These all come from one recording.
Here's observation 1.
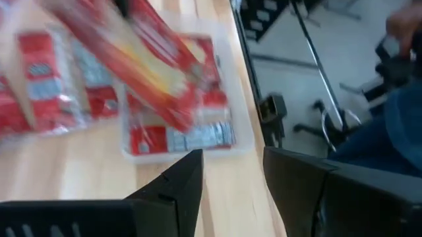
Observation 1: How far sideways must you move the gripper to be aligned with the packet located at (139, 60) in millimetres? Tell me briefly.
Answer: Should be 87 millimeters to the left.
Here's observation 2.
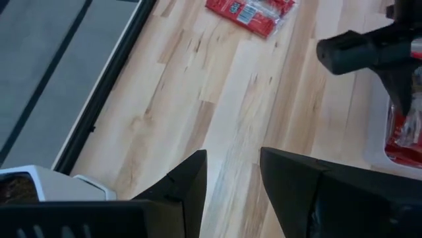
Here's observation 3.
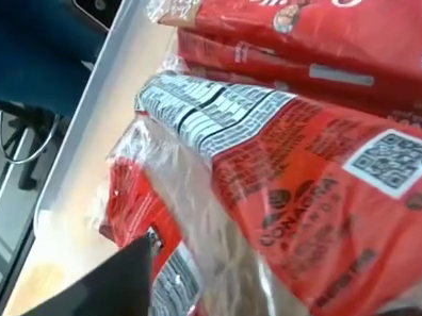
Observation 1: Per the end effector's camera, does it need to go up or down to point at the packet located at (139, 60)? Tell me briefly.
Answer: Up in the wrist-cam view.
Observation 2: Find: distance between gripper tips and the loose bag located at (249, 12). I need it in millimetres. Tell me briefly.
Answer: The gap is 421 millimeters.
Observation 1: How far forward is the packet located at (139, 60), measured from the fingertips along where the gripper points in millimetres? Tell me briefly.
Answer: 133 millimeters or so.
